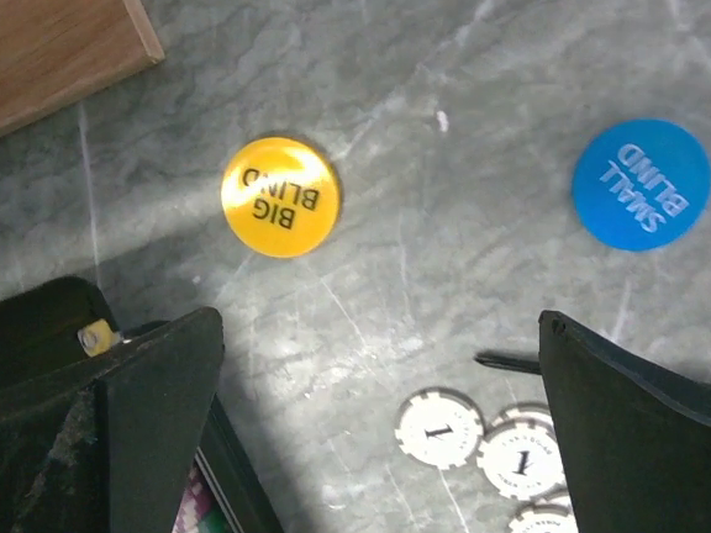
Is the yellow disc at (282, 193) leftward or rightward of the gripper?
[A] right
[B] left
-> B
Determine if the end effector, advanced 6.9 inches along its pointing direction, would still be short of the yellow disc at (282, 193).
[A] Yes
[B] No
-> B
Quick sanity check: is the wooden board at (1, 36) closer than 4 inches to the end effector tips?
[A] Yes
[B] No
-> B
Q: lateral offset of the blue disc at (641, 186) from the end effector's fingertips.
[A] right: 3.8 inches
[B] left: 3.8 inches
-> A
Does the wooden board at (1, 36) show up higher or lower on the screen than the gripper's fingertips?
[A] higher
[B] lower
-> A
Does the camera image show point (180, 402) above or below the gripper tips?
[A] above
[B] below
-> B
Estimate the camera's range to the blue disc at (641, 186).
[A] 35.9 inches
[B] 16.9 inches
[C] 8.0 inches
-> C
